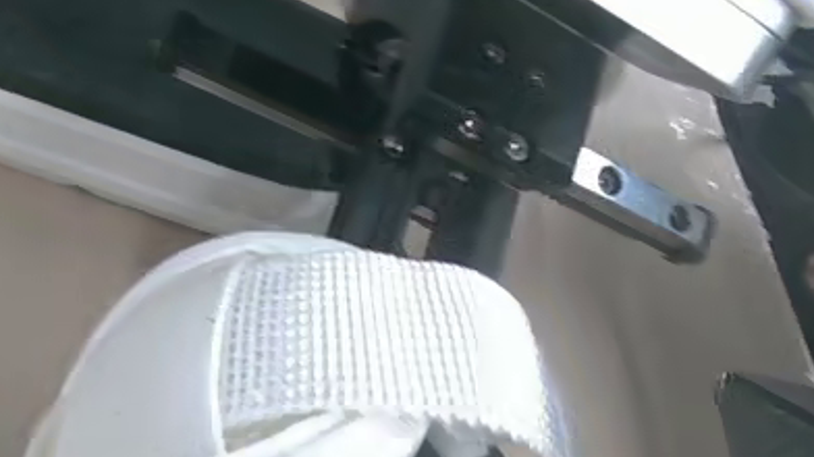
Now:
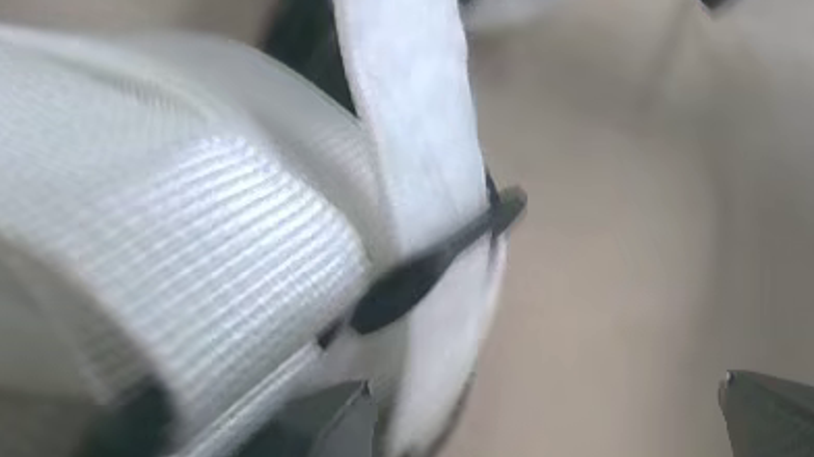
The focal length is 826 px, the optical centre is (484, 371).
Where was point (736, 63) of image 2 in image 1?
hidden
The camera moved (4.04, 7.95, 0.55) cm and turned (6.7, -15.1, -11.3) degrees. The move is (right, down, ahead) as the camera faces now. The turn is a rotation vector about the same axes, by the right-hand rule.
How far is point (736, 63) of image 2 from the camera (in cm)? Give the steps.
Same point in image 1: hidden, so can't triangulate
Depth ~ 29.9 cm
